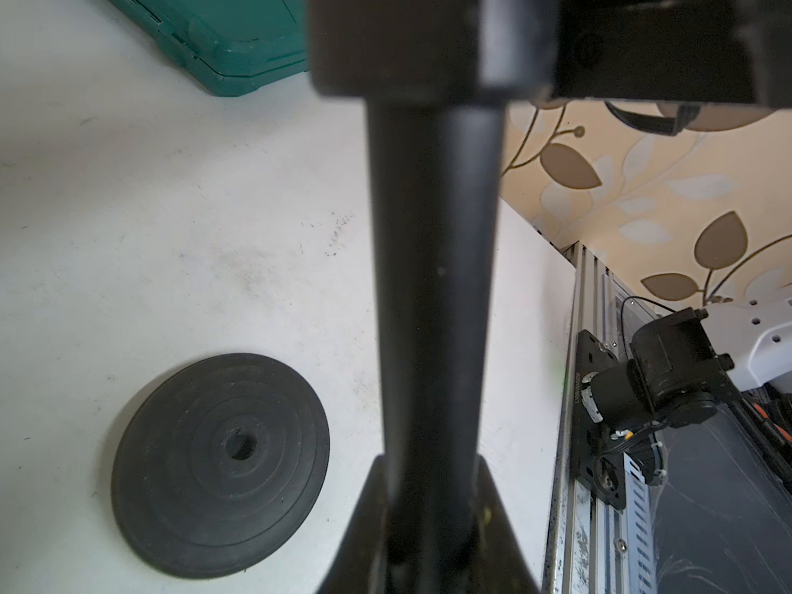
which way in the cam pic up or down so the jaws face the green tool case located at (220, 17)
Up.
Still short of the green tool case after the jaws advance 0.8 meters straight ahead?
No.
Does the green tool case lie on the left-hand or right-hand side of the gripper?
Left.
